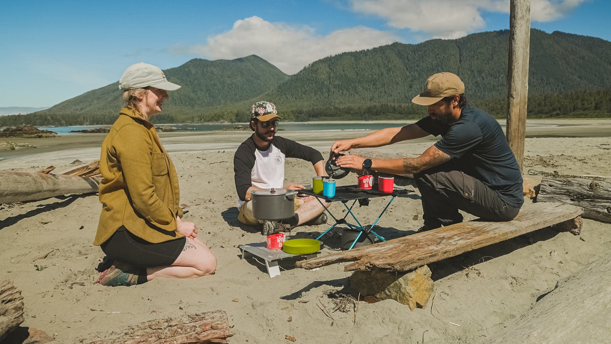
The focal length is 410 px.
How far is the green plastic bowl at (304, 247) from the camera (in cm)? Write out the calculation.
Edges: (282, 246), (320, 246)
True size ~ 38.9 cm
Apparent size = 320 - 282 = 38 px
Depth = focal length * true size / apparent size = 410 * 38.9 / 38 = 419.7 cm
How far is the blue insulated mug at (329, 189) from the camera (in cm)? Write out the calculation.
Edges: (329, 178), (329, 198)
True size ~ 19.2 cm
Apparent size = 198 - 178 = 20 px
Depth = focal length * true size / apparent size = 410 * 19.2 / 20 = 393.6 cm
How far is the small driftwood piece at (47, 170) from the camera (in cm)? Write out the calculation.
Edges: (38, 172), (54, 166)
True size ~ 27.4 cm
Apparent size = sqrt((54 - 38)**2 + (172 - 166)**2) = 17 px
Depth = focal length * true size / apparent size = 410 * 27.4 / 17 = 660.8 cm
